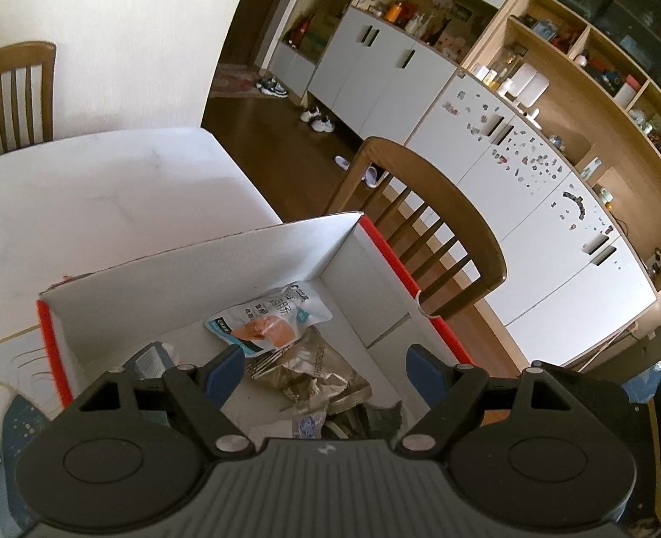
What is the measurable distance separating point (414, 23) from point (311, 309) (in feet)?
7.614

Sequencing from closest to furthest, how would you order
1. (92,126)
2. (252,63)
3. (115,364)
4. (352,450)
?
(352,450) < (115,364) < (92,126) < (252,63)

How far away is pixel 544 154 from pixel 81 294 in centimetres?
174.8

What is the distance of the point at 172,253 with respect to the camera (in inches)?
6.95

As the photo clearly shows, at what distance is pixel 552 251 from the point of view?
1353 mm

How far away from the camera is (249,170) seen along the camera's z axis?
5.433 ft

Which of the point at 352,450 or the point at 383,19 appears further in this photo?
the point at 383,19

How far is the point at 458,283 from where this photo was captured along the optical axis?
177.3 centimetres

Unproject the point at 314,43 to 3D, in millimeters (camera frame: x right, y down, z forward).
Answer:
(-118, -1770, 2039)

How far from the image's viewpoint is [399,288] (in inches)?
11.07

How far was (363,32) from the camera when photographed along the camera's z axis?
5.629 ft

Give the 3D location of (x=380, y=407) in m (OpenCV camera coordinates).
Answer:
(0.050, 0.137, 0.290)

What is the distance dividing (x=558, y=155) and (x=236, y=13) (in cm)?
257.2

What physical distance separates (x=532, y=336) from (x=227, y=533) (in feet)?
6.398

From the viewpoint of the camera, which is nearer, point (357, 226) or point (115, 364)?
point (115, 364)

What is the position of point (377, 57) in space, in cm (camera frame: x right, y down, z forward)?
(30.7, -137.8, 172.3)

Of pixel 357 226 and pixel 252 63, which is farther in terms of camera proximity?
pixel 252 63

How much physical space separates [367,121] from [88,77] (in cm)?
168.8

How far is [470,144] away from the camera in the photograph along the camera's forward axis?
1515 mm

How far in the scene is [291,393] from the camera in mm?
247

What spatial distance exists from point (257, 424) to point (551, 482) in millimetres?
240

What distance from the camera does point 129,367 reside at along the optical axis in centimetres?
18.1

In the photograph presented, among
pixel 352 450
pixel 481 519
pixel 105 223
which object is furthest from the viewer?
pixel 105 223
